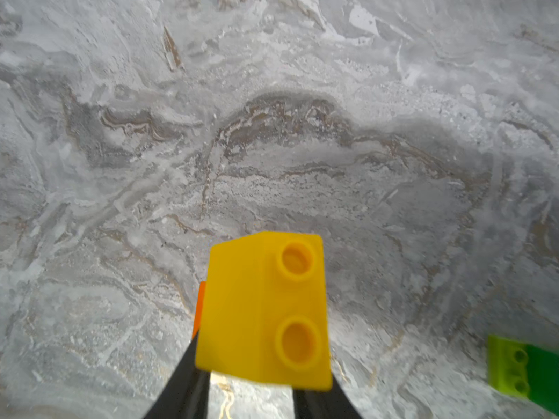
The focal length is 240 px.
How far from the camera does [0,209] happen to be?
0.192 m

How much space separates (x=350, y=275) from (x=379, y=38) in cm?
20.7

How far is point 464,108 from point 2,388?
1.446 feet

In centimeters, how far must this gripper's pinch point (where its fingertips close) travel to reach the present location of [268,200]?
11.9

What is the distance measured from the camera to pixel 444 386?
0.589 ft

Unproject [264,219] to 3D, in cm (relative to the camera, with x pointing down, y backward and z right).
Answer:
(0.7, -19.7, -1.4)

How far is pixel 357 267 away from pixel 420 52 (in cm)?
19.3

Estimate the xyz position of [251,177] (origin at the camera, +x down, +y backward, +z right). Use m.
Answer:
(-0.027, -0.204, -0.026)

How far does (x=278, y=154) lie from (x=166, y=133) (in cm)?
10.7

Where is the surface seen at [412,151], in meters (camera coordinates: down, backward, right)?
(-0.046, -0.211, 0.110)

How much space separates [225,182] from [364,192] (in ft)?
0.386

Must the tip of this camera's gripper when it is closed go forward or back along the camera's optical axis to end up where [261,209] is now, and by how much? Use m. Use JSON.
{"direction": "forward", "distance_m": 0.103}

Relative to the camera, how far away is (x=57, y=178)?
0.654 ft

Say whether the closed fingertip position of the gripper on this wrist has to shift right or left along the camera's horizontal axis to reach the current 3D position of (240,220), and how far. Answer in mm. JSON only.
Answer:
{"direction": "left", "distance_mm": 24}

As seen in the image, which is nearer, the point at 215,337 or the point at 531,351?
the point at 215,337

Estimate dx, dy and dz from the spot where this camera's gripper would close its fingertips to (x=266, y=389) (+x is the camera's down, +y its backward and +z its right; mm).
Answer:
(75, -79, -1)

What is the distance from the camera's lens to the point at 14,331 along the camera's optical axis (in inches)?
6.89

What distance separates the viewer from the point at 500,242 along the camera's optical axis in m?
0.198

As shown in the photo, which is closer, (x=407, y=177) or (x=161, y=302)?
(x=161, y=302)

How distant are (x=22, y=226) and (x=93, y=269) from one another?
0.083 m

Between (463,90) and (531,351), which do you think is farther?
(463,90)

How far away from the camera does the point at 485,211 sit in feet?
0.665

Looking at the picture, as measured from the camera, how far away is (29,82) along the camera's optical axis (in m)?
0.217

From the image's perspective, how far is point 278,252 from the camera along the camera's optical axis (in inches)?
2.46

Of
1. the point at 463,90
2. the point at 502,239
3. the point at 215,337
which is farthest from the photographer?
the point at 463,90

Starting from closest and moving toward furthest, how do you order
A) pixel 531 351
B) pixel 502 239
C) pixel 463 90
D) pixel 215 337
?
pixel 215 337, pixel 531 351, pixel 502 239, pixel 463 90

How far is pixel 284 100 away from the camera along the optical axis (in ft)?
0.716
